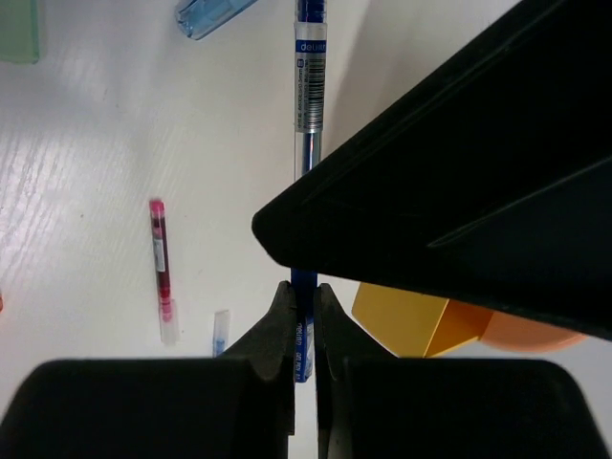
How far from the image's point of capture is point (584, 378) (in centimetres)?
56.7

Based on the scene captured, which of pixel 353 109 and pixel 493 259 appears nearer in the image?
pixel 493 259

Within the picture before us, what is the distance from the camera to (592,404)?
557 mm

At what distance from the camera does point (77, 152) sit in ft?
0.80

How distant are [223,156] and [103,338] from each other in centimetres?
18.0

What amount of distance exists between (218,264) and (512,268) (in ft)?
1.02

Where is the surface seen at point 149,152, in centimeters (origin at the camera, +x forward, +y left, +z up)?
(27.1, 11.8, 5.9)

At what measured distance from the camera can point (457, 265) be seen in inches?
2.83

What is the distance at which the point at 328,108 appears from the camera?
1.164ft

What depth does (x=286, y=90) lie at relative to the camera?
319 millimetres

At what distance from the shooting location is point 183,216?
0.31 metres

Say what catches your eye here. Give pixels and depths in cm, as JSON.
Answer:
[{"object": "blue cap", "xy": [212, 14], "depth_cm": 25.0}]

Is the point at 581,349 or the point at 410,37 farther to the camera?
the point at 581,349

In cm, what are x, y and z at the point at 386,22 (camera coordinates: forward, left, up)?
(35.5, -7.0, 20.1)

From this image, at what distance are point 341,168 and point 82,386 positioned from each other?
0.181 ft

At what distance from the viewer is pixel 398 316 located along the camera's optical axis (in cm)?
30.7

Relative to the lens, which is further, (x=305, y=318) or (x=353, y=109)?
(x=353, y=109)

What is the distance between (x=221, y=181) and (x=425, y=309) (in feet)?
0.64
